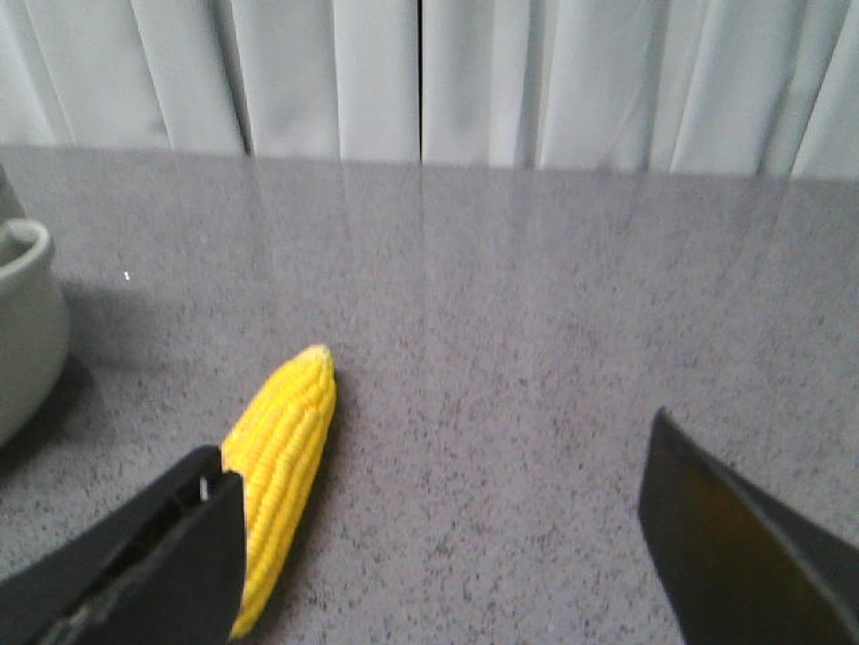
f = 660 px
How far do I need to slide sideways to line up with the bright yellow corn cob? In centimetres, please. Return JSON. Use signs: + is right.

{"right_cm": -7.7}

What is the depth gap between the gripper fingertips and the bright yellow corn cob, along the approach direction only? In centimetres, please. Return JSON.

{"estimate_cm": 18.0}

